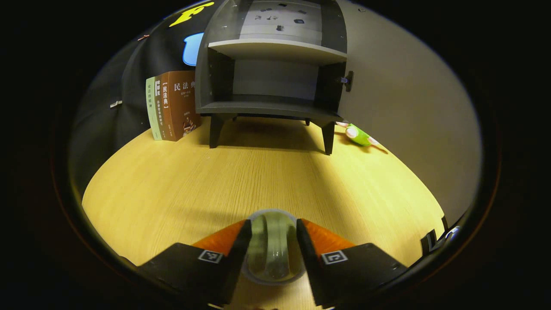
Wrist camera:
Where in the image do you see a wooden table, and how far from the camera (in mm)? (171, 180), 224 millimeters
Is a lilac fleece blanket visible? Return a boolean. False
